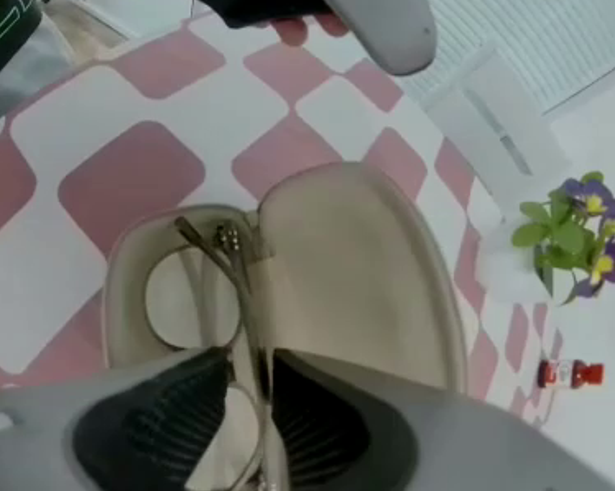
1. Distance between the spot at (115, 266) and the spot at (53, 358) please
Answer in centimeters. Tell me briefly.
Around 6 cm, point to point.
2. Distance between the spot at (74, 199) and the spot at (127, 212) please
Answer in centimeters. Tell me briefly.
Around 3 cm, point to point.
3. Distance between the spot at (45, 371) and the spot at (239, 201) please
Answer in centimeters. Tell me briefly.
Around 16 cm, point to point.
4. Under 8 cm from the camera, the spot at (127, 212)? Write 1 for yes and 0 for no.
0
5. Depth of the spot at (239, 201) from the viewer (centimeters)? Answer in a sentence.
The spot at (239, 201) sits about 15 cm away.
6. Which is the closer of the two, the spot at (235, 146) or the spot at (115, 266)? Answer in a sentence.
The spot at (115, 266) is nearer the lens.
